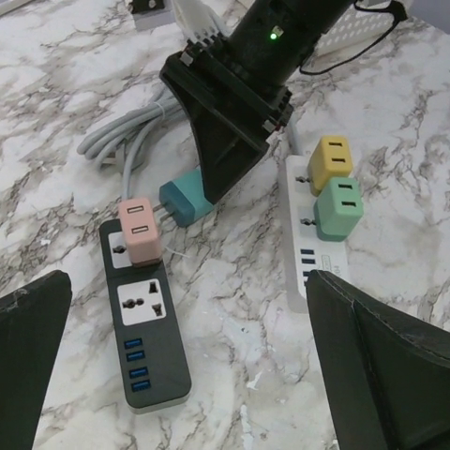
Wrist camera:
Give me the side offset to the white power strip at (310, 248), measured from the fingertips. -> 99 mm to the right
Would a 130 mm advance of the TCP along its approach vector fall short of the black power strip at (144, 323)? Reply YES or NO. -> NO
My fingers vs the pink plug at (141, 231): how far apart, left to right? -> 43 mm to the left
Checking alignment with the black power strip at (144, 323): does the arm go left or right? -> left
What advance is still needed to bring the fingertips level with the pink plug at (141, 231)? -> about 113 mm
